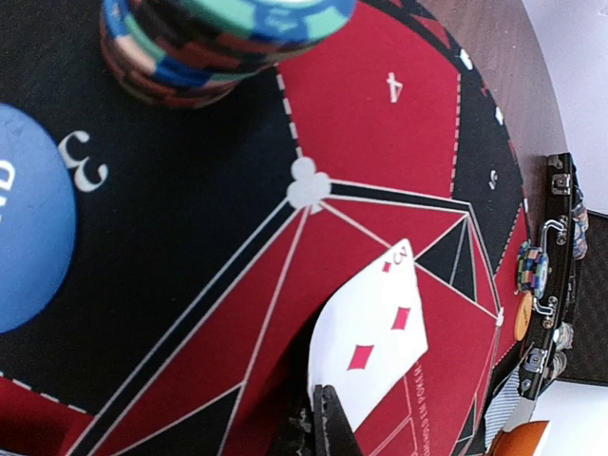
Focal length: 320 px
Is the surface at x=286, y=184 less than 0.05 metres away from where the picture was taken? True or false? False.
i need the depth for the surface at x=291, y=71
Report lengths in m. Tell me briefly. Its depth is about 0.091 metres.
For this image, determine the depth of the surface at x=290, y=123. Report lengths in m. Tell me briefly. Its depth is about 0.092 metres.
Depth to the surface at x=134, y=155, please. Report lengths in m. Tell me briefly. Estimated at 0.066 metres.
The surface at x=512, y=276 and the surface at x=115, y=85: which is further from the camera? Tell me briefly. The surface at x=512, y=276 is the more distant one.
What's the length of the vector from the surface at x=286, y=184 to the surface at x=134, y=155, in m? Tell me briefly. Roughly 0.043 metres.
